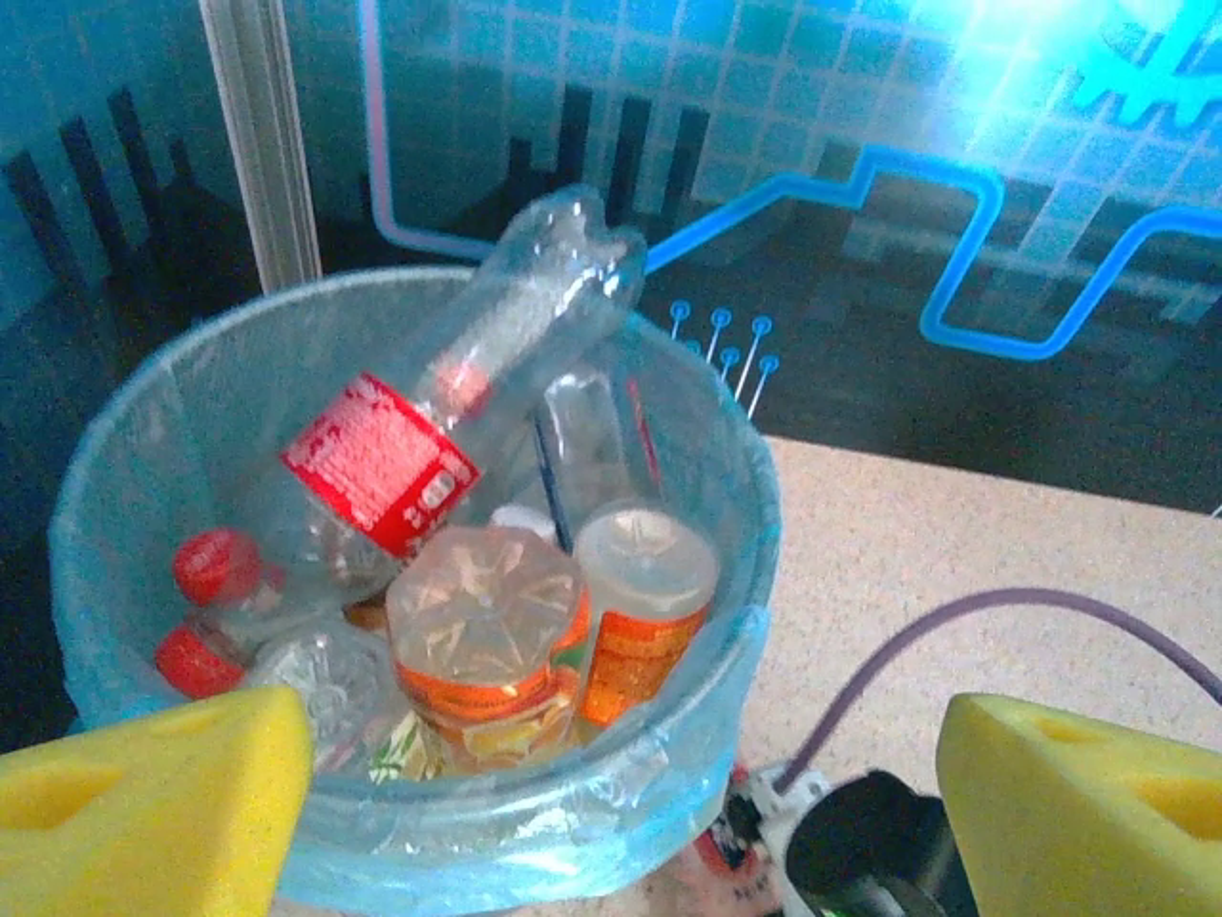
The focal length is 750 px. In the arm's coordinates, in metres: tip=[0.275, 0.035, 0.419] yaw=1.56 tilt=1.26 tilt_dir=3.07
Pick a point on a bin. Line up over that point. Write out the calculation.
Bin: at (579, 826)
Where the gripper would land: below the image
Gap right in the image ~ 0.013 m
Gap up in the image ~ 0.035 m
Image right, in the arm's axes = (cos(yaw), sin(yaw)) = (cos(1.56), sin(1.56)) = (0.011, 1.000)
Image up, in the arm's axes = (-sin(yaw), cos(yaw)) = (-1.000, 0.011)
Move = gap right * image right + gap up * image up = 0.013 * (0.011, 1.000) + 0.035 * (-1.000, 0.011) = (-0.035, 0.013) m
New position = tip + move = (0.275, 0.035) + (-0.035, 0.013) = (0.240, 0.048) m
Distance to move = sqrt((-0.035)**2 + 0.013**2) = 0.037 m
Lined up to begin with (within 0.02 m)? 0.037 >= 0.02, so no
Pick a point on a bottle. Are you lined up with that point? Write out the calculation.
Bottle: at (401, 447)
Where the gripper would land: below the image
Gap right in the image ~ -0.061 m
Gap up in the image ~ 0.148 m
Image right, in the arm's axes = (cos(yaw), sin(yaw)) = (cos(1.56), sin(1.56)) = (0.011, 1.000)
Image up, in the arm's axes = (-sin(yaw), cos(yaw)) = (-1.000, 0.011)
Move = gap right * image right + gap up * image up = -0.061 * (0.011, 1.000) + 0.148 * (-1.000, 0.011) = (-0.149, -0.059) m
New position = tip + move = (0.275, 0.035) + (-0.149, -0.059) = (0.126, -0.024) m
Distance to move = sqrt((-0.149)**2 + (-0.059)**2) = 0.160 m
Lined up (within 0.02 m)? 0.160 >= 0.02, so no
